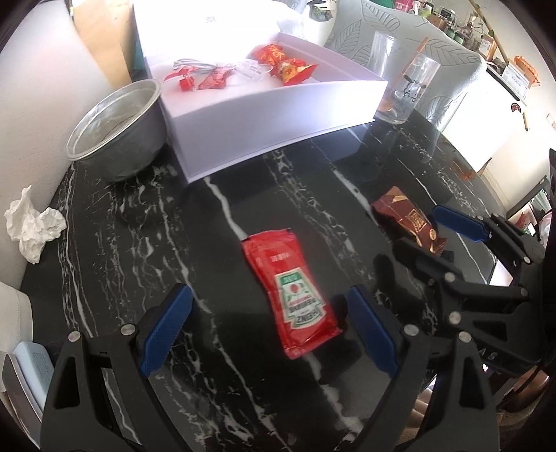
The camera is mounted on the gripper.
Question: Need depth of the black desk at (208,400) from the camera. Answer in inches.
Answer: roughly 3.4 inches

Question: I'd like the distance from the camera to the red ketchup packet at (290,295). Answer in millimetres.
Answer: roughly 111 millimetres

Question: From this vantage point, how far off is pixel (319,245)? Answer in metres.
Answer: roughly 0.137 metres

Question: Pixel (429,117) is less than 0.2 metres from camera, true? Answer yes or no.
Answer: no

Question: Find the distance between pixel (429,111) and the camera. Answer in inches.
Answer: roughly 13.2 inches

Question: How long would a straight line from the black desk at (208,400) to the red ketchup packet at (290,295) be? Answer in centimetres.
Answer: roughly 8.0 centimetres

